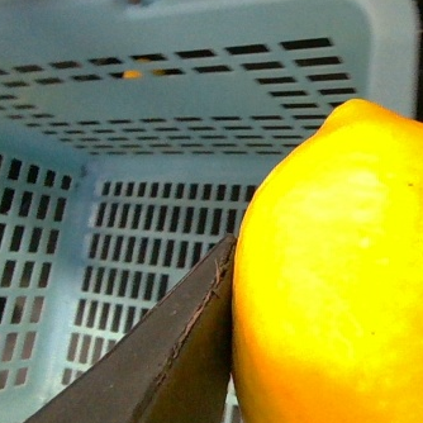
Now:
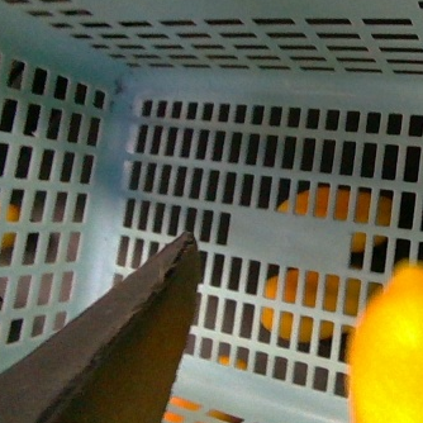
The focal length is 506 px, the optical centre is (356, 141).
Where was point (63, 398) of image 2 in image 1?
on the gripper
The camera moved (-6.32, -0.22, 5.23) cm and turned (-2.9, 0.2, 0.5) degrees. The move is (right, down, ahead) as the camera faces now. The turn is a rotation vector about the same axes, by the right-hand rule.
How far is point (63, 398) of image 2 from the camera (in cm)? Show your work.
Same point in image 1: it moves with the camera, so can't triangulate
Depth ≈ 6.1 cm
